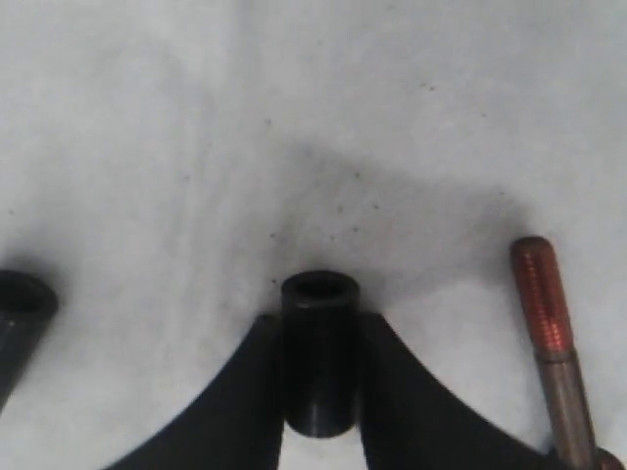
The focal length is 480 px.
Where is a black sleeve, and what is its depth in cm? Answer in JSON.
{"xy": [320, 373], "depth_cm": 10.4}
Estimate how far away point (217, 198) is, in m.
0.114
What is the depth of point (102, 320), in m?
0.120
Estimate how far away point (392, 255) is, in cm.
12.1
